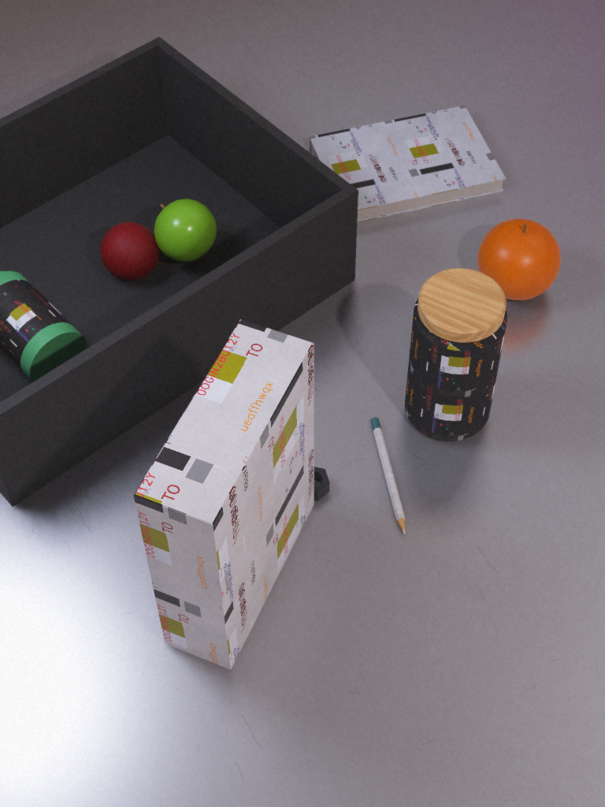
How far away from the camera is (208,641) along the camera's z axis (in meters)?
0.961

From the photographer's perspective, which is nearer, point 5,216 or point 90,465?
point 90,465

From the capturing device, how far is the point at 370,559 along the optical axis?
3.433ft

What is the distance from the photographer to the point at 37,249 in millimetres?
1260

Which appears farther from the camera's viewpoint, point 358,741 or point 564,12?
point 564,12

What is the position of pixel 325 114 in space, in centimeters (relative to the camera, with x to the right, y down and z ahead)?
(2.6, -31.9, 138.5)

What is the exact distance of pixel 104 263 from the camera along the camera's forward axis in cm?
120.9

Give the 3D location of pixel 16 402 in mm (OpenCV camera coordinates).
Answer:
(-228, -1, 998)

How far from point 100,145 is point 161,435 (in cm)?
35.6

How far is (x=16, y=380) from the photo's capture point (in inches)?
45.67

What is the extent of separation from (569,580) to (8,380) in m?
0.536

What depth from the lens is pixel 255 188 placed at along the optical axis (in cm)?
127.2

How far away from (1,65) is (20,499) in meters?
0.602

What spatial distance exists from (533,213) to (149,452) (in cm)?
47.8

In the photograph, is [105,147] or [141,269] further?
[105,147]

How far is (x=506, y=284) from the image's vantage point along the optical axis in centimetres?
117.8

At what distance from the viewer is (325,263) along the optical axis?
1.180 meters
